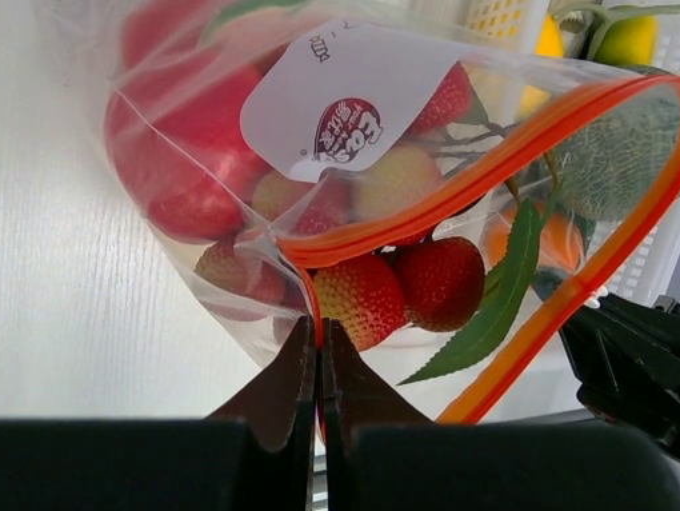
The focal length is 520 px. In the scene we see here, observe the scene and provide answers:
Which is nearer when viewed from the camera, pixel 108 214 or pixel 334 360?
pixel 334 360

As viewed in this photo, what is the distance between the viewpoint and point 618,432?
0.113 feet

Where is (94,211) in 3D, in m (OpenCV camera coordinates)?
(-0.148, -0.026, 0.308)

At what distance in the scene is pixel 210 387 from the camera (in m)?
0.387

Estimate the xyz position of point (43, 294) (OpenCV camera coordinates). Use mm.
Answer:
(-179, 23, 307)

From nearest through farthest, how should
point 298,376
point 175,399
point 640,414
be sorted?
point 298,376
point 640,414
point 175,399

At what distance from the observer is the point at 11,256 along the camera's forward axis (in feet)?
0.957

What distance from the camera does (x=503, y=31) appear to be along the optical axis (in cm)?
35.1

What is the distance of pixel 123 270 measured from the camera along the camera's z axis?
32.8 cm

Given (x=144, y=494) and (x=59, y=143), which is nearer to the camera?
(x=144, y=494)

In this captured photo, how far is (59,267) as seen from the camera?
307 millimetres

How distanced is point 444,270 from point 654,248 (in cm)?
38.4

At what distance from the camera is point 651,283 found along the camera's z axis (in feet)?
1.618

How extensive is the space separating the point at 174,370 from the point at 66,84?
19.8cm

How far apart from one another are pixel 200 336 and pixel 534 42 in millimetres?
293

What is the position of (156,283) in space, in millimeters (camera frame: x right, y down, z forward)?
(-122, 19, 342)

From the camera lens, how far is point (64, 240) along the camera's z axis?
0.304 m

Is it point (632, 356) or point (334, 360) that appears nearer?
point (334, 360)

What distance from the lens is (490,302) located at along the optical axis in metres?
0.211

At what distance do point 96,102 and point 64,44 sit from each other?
32 millimetres

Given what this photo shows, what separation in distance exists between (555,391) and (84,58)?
617mm

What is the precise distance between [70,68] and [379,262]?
209 millimetres

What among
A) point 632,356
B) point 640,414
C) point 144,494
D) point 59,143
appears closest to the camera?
point 144,494
